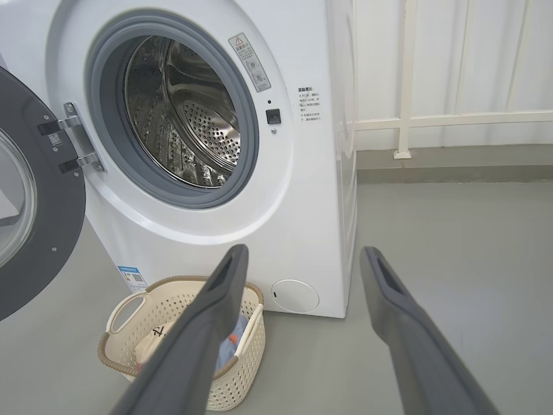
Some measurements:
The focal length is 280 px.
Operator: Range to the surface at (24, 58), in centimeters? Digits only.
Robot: 49.8
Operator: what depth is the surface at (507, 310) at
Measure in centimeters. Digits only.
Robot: 57.6
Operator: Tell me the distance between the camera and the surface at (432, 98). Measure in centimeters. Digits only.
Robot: 111.6
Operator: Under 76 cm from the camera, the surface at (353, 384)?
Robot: yes
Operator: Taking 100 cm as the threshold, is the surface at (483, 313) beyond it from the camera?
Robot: no
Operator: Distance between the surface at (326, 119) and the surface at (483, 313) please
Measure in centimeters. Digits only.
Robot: 54.2
